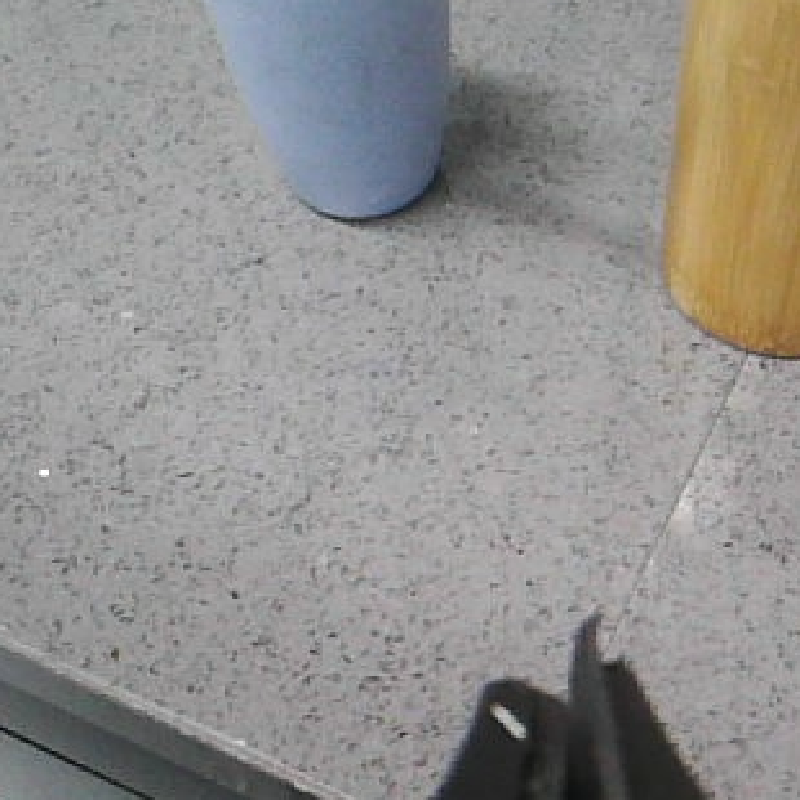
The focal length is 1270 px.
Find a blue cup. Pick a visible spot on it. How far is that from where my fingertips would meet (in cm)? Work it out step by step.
Where the fingertips would meet: at (571, 773), depth ≈ 11.7 cm
Blue cup: at (336, 52), depth ≈ 36.9 cm
Ahead = object depth − fingertip depth = 36.9 − 11.7 = 25.2 cm
Right of the fingertips ≈ -6.2 cm
Down from the fingertips ≈ -14.0 cm
Straight-line distance = √(ahead² + right² + down²) = √(25.2² + (-6.2)² + (-14.0)²) = 29.5 cm
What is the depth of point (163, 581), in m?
0.361
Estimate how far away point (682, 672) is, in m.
0.342
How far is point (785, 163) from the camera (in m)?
0.341
